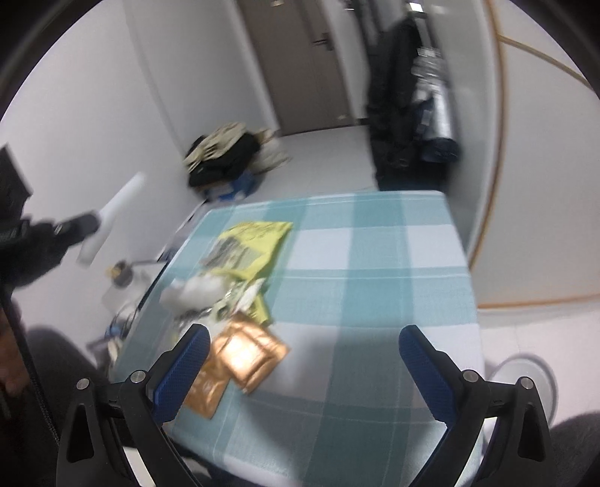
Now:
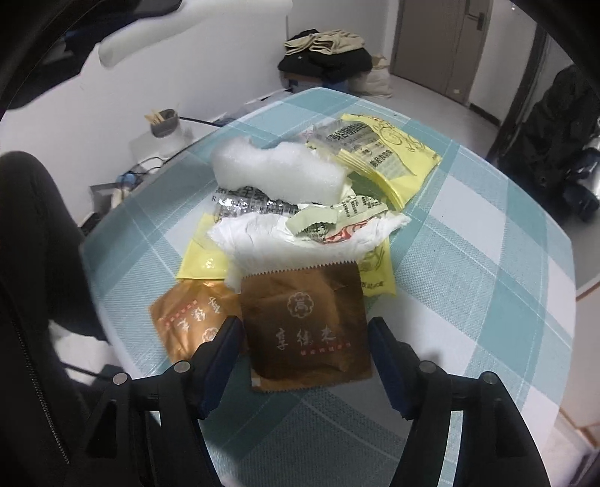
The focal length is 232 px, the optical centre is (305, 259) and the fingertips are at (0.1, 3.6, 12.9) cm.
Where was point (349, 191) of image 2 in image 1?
[233, 283]
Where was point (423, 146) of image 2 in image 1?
[275, 224]
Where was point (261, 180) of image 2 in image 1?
[190, 304]
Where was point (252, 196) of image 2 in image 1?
[191, 314]
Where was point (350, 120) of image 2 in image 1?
[225, 237]
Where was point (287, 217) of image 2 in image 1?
[208, 315]
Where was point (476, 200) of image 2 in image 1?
[324, 234]
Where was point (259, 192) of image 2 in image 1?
[193, 311]
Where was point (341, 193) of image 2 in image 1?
[228, 286]
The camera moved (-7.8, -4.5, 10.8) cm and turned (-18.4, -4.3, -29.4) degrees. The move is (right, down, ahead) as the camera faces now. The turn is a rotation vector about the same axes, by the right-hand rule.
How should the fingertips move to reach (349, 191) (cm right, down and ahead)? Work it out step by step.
In image 1: (233, 283)
Lens distortion: too large to triangulate
Depth ≈ 13.8 cm
Right of the camera ≈ 2.7 cm
Down from the camera ≈ -4.3 cm
Offset = (right, down, depth) - fingertips = (2.7, -4.3, 13.8) - (0.1, 3.6, 12.9) = (2.6, -7.9, 0.9) cm
If I closed now, would that point be between the fingertips? no
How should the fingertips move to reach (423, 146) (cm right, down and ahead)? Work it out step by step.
In image 1: (275, 224)
Lens distortion: too large to triangulate
Depth ≈ 17.8 cm
Right of the camera ≈ 11.1 cm
Down from the camera ≈ -10.7 cm
Offset = (right, down, depth) - fingertips = (11.1, -10.7, 17.8) - (0.1, 3.6, 12.9) = (11.0, -14.3, 4.9) cm
If I closed now, would that point be between the fingertips? no
